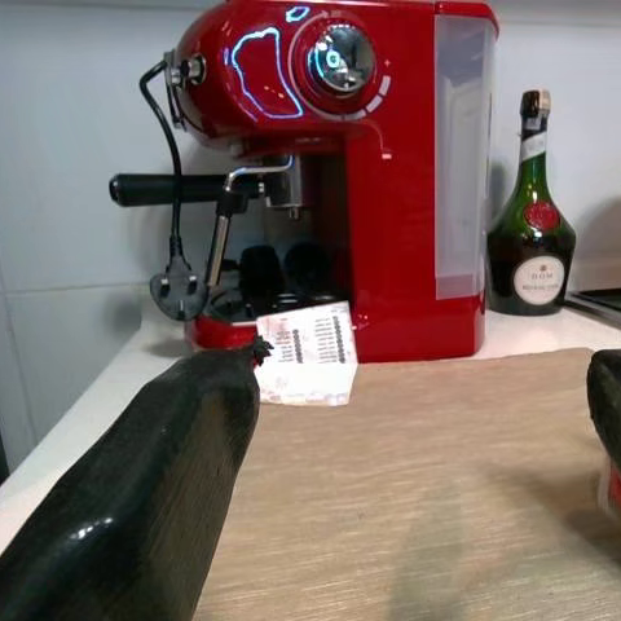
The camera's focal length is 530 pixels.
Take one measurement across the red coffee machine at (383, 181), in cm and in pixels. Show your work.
True size ≈ 21.0 cm
Edge pixels: (221, 181), (487, 181)
Size in the image = 487 - 221 = 266 px
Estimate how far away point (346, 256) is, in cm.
42.6
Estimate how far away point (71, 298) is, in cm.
56.2
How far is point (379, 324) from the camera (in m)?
0.418
